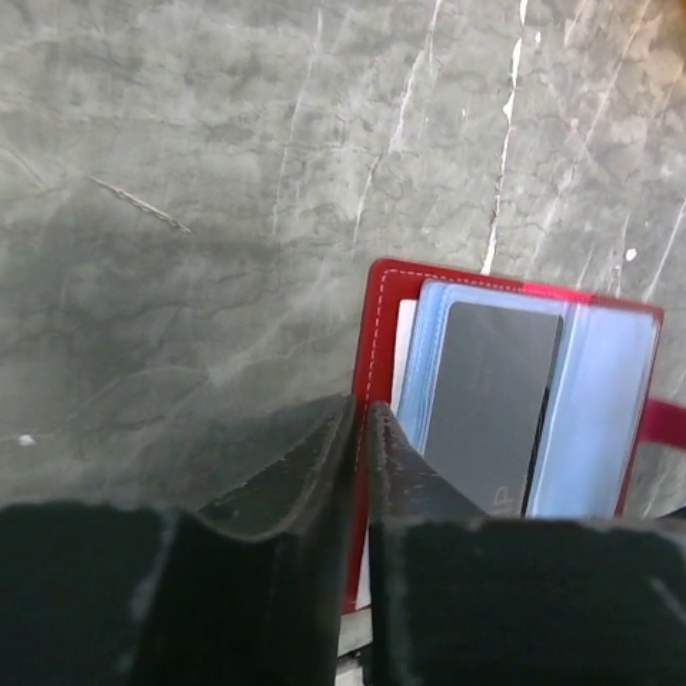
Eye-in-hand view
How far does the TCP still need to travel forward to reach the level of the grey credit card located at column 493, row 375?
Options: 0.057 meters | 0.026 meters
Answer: 0.026 meters
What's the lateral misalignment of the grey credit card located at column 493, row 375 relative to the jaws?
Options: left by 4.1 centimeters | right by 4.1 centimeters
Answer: right by 4.1 centimeters
